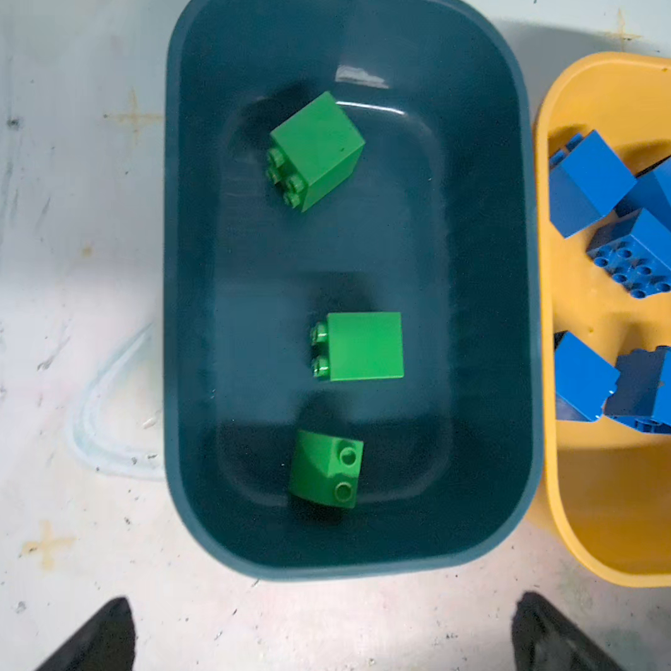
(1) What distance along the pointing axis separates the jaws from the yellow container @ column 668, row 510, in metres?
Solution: 0.136
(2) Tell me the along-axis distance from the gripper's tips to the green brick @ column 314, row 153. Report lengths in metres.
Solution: 0.175
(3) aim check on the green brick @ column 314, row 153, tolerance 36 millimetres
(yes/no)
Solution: No
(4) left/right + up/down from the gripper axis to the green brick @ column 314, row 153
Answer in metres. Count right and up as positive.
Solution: -0.001, 0.080
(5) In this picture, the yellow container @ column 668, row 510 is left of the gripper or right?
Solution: right
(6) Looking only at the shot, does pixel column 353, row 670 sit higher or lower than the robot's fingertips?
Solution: Lower
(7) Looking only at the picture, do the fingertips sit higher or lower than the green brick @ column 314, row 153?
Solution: Lower
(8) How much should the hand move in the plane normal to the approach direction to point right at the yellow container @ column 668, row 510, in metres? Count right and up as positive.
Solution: 0.219, -0.108
